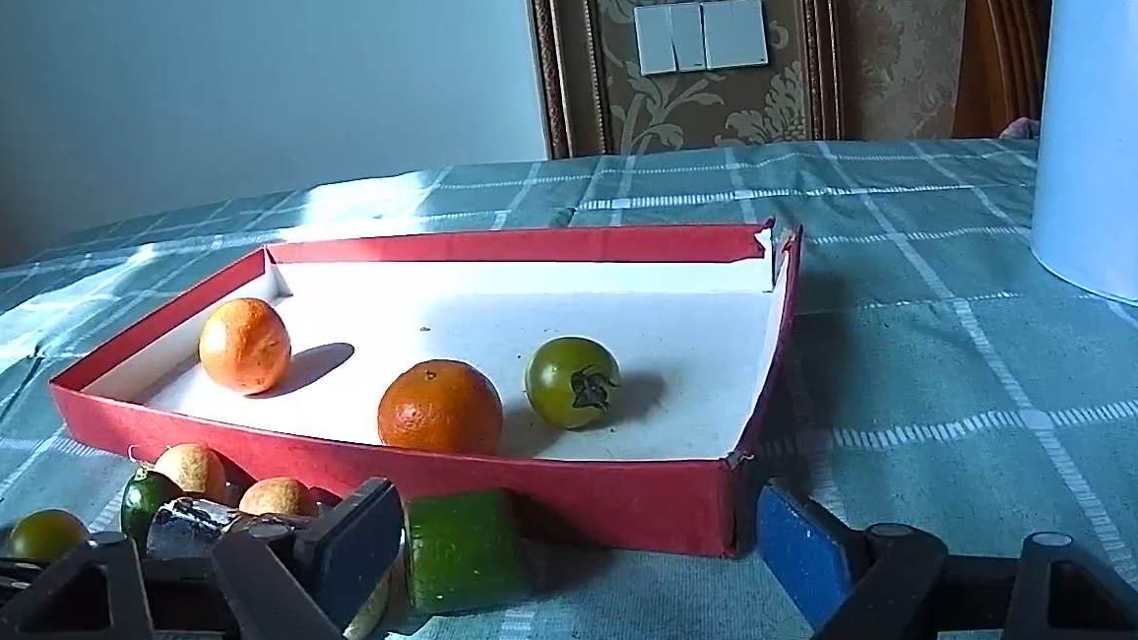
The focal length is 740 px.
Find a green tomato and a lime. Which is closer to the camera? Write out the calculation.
Green tomato: pixel (574, 376), depth ~ 26.0 cm
Lime: pixel (48, 532), depth ~ 19.3 cm
Comparison: 19.3 < 26.0
Answer: lime
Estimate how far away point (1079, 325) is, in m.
0.290
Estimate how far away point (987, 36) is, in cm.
89.1
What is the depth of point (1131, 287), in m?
0.298
